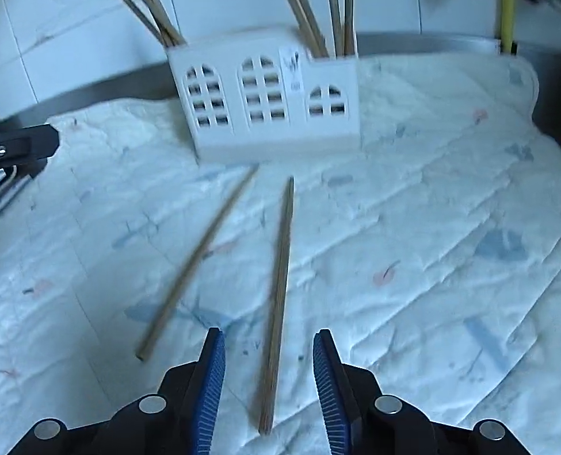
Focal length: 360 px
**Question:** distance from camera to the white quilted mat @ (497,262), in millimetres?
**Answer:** The camera is 216 mm from the white quilted mat @ (497,262).

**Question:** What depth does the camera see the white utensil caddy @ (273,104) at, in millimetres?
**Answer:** The white utensil caddy @ (273,104) sits about 348 mm away.

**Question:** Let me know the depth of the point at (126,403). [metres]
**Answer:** The depth is 0.177 m.

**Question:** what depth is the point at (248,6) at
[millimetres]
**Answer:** Around 412 mm.

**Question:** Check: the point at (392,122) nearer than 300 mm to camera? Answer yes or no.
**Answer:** no

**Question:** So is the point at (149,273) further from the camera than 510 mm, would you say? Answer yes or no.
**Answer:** no

